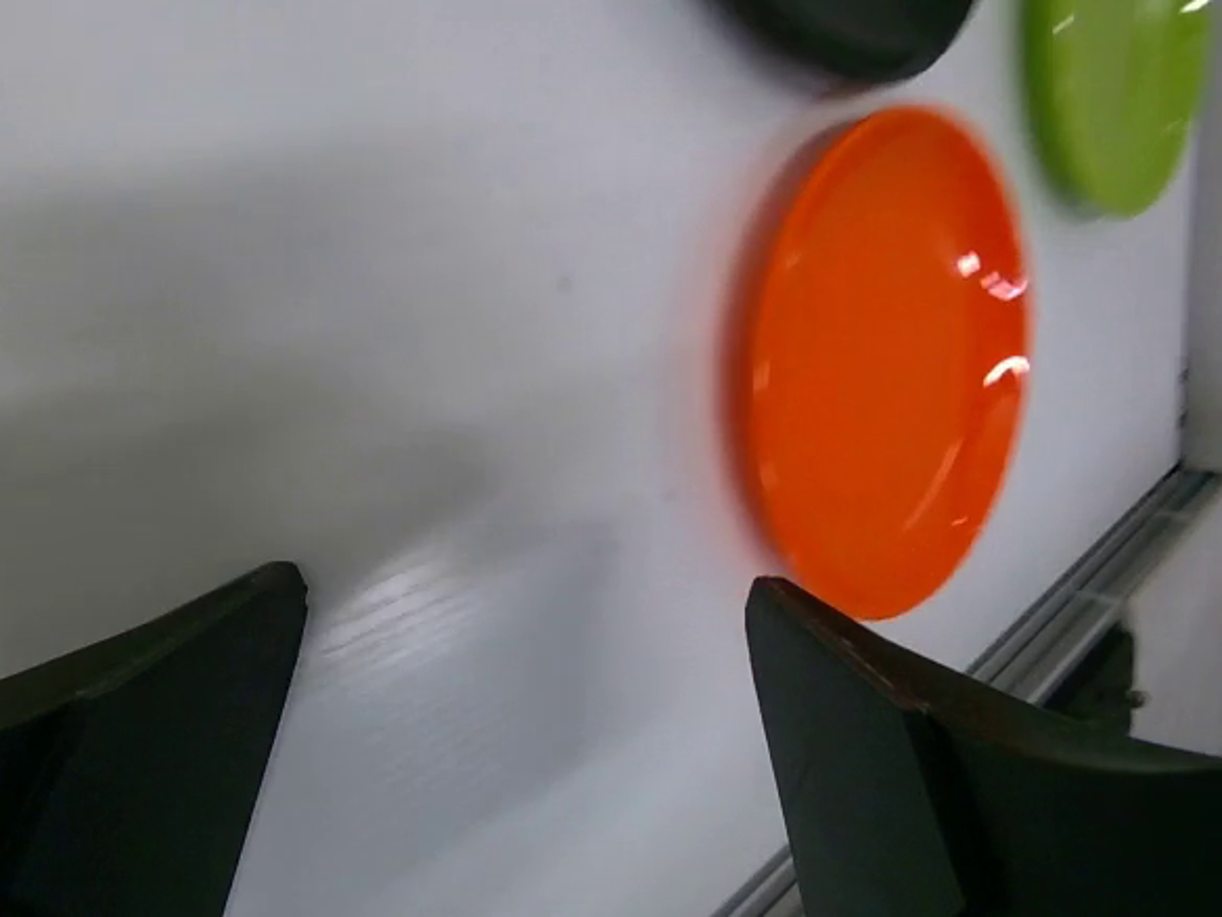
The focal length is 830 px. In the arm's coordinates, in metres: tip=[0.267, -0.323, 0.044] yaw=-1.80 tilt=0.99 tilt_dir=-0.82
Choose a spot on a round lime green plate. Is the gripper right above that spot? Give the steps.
Round lime green plate: at (1118, 55)
Spot straight below the gripper: (442, 566)
Offset right in the image ≈ 0.315 m
Offset up in the image ≈ 0.176 m
Image right, in the arm's axes = (cos(yaw), sin(yaw)) = (cos(-1.80), sin(-1.80)) = (-0.227, -0.974)
Image up, in the arm's axes = (-sin(yaw), cos(yaw)) = (0.974, -0.227)
Move = offset right × image right + offset up × image up = 0.315 × (-0.227, -0.974) + 0.176 × (0.974, -0.227) = (0.100, -0.347) m
Goal = tip + move = (0.267, -0.323) + (0.100, -0.347) = (0.367, -0.670) m
Distance to move = √(0.100² + (-0.347)²) = 0.361 m
Lined up (within 0.02 m)? 0.361 ≥ 0.02, so no
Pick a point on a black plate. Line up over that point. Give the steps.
Black plate: at (867, 34)
Spot straight below the gripper: (442, 566)
Offset right in the image ≈ 0.118 m
Offset up in the image ≈ 0.130 m
Image right, in the arm's axes = (cos(yaw), sin(yaw)) = (cos(-1.80), sin(-1.80)) = (-0.227, -0.974)
Image up, in the arm's axes = (-sin(yaw), cos(yaw)) = (0.974, -0.227)
Move = offset right × image right + offset up × image up = 0.118 × (-0.227, -0.974) + 0.130 × (0.974, -0.227) = (0.100, -0.144) m
Goal = tip + move = (0.267, -0.323) + (0.100, -0.144) = (0.367, -0.467) m
Distance to move = √(0.100² + (-0.144)²) = 0.175 m
Lined up to begin with (within 0.02 m)? 0.175 ≥ 0.02, so no
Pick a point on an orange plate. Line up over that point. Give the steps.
Orange plate: at (884, 321)
Spot straight below the gripper: (442, 566)
Offset right in the image ≈ 0.155 m
Offset up in the image ≈ 0.059 m
Image right, in the arm's axes = (cos(yaw), sin(yaw)) = (cos(-1.80), sin(-1.80)) = (-0.227, -0.974)
Image up, in the arm's axes = (-sin(yaw), cos(yaw)) = (0.974, -0.227)
Move = offset right × image right + offset up × image up = 0.155 × (-0.227, -0.974) + 0.059 × (0.974, -0.227) = (0.022, -0.164) m
Goal = tip + move = (0.267, -0.323) + (0.022, -0.164) = (0.289, -0.487) m
Distance to move = √(0.022² + (-0.164)²) = 0.165 m
Lined up to begin with (within 0.02 m)? 0.165 ≥ 0.02, so no
